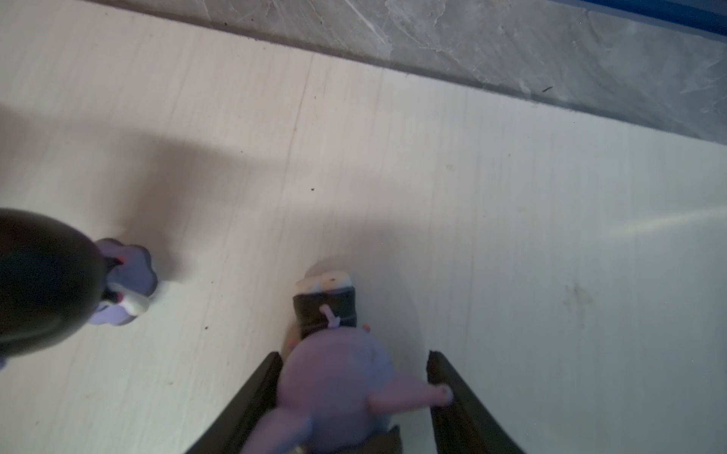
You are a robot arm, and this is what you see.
1. Give the straight-line distance between the purple horned figurine at pixel (342, 388) and the tool tip. Give it in millimeters. Format: JSON
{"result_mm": 30}
2. sideways move needed to align with the lilac figurine at pixel (132, 281) (millimeters)? Format: JSON Positive means right.
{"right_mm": -76}
3. How far ahead of your fingertips is the lilac figurine at pixel (132, 281), counting only the way the gripper faces (millimeters)? Format: JSON
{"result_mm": 5}
